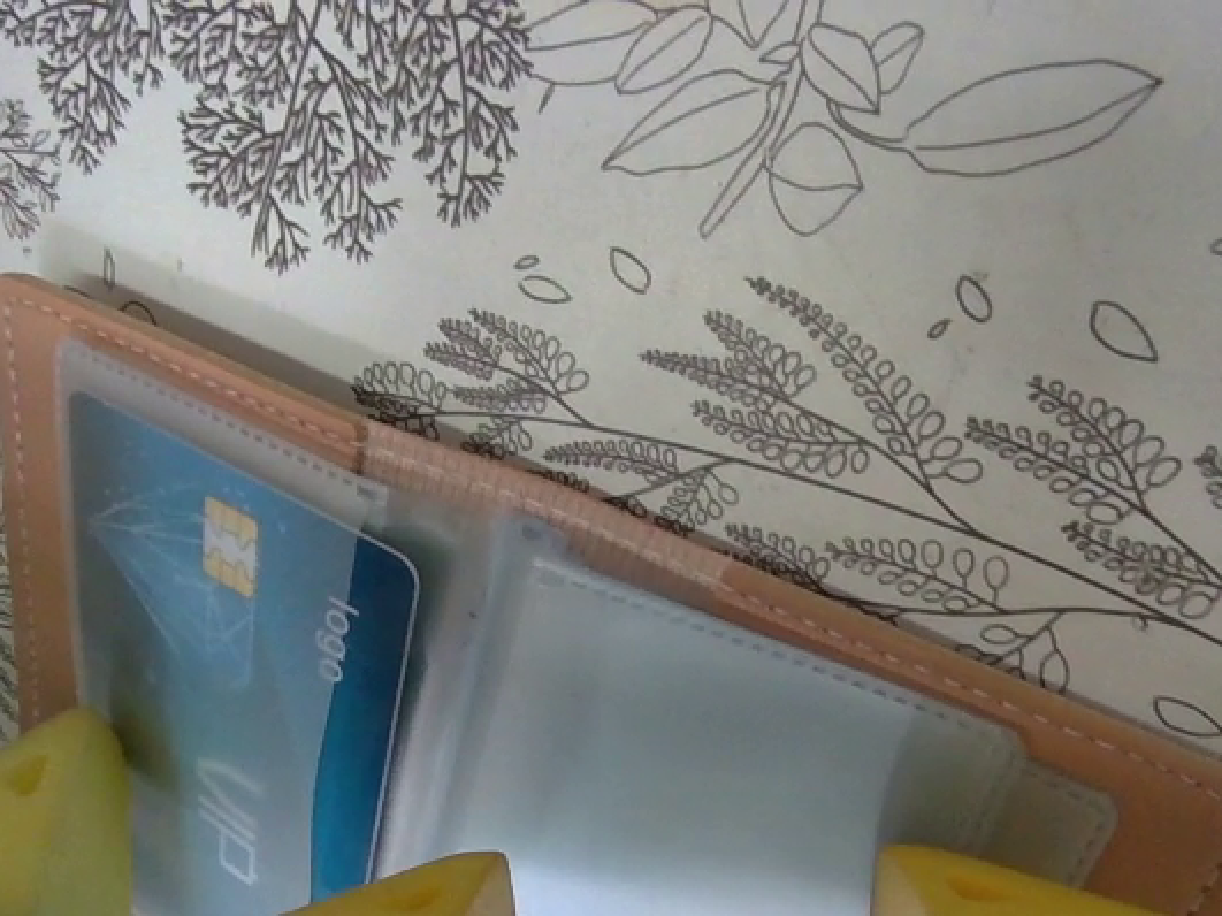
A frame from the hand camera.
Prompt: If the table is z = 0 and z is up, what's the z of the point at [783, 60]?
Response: 0.0 cm.

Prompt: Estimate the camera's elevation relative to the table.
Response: 9.0 cm.

